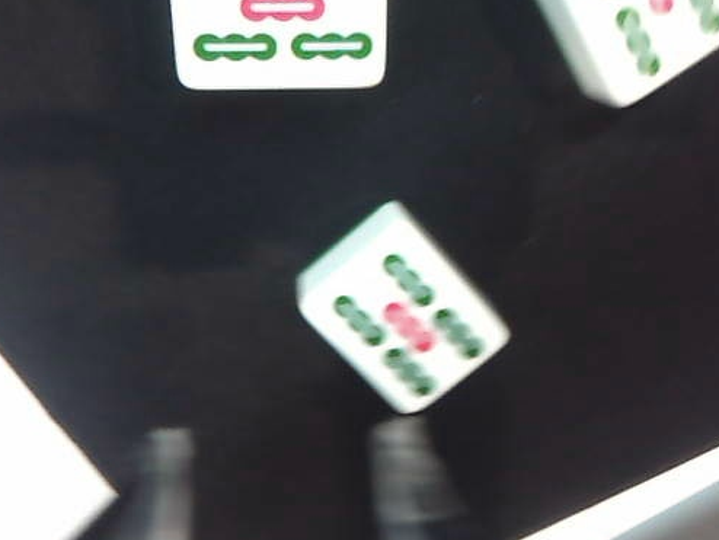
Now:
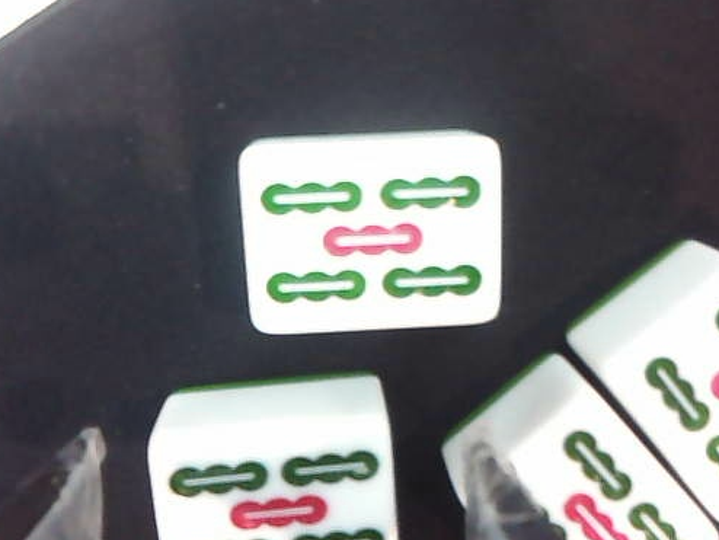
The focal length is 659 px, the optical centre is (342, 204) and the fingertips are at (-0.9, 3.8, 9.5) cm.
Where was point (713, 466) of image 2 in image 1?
[620, 35]
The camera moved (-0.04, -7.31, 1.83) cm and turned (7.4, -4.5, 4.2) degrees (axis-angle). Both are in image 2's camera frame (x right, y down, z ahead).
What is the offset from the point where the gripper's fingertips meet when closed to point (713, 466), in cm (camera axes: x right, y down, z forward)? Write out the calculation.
In image 1: (620, 35)
Lens distortion: small
Without the rotation = (620, 35) rotated by (-7.4, 4.5, -4.2) degrees = (664, 97)
Disparity in y = 97 - 466 = -369 px
Pixels from centre = 97 - 204 = -107 px
Depth = (focal length * move down - pixels from centre * move ahead) / disparity = (659 * (-7.31) - (-107) * 1.83) / (-369) = (-4817.29 - (-195.81)) / (-369) = -4621.48 / (-369) = 12.5 cm
Right of the camera = (x - centre x) * depth / focal length = (713 - 342) * 12.5 / 659 = 7.0 cm
Down from the camera = (y - centre y) * depth / focal length = (466 - 204) * 12.5 / 659 = 5.0 cm
Offset = (right, down, depth) - fingertips = (7.0, 5.0, 12.5) - (-0.9, 3.8, 9.5) = (7.9, 1.2, 3.0) cm
If I closed now, would that point be between the fingertips? no
